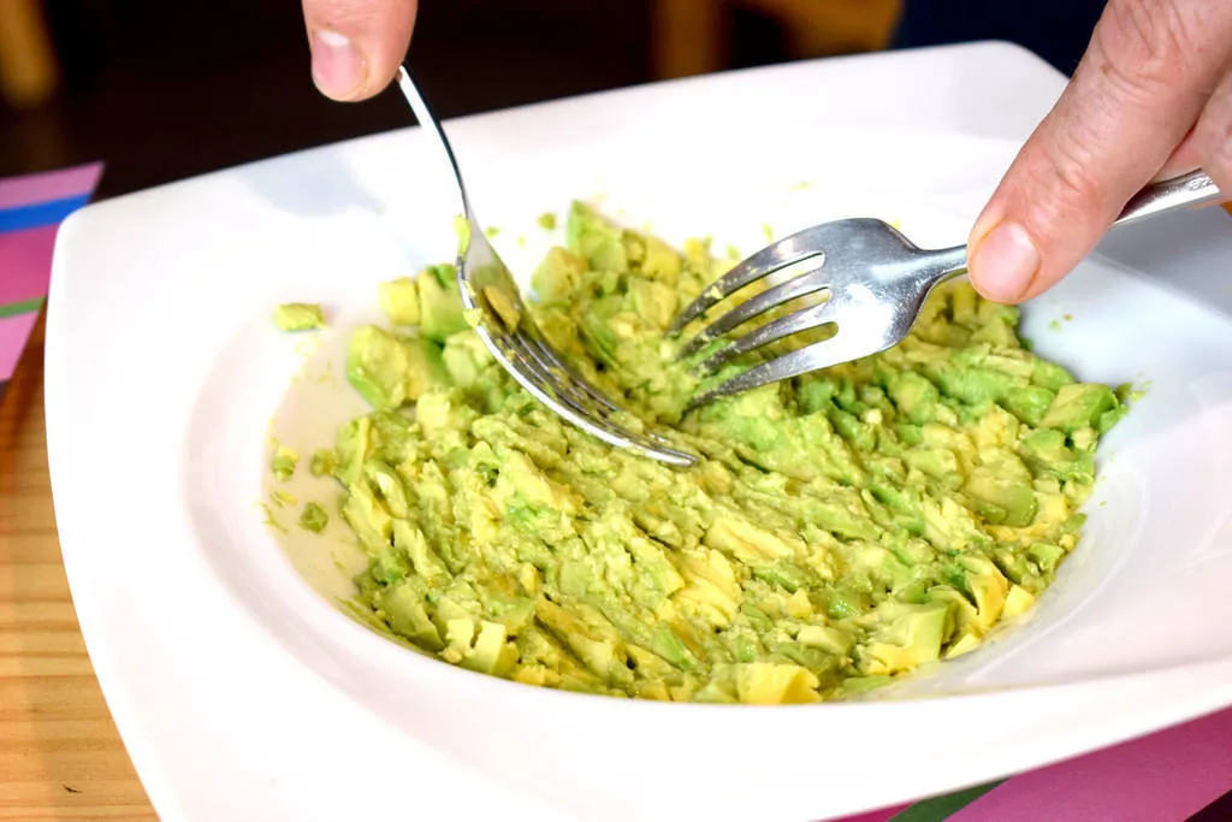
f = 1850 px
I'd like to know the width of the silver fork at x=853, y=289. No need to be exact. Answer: about 28 millimetres
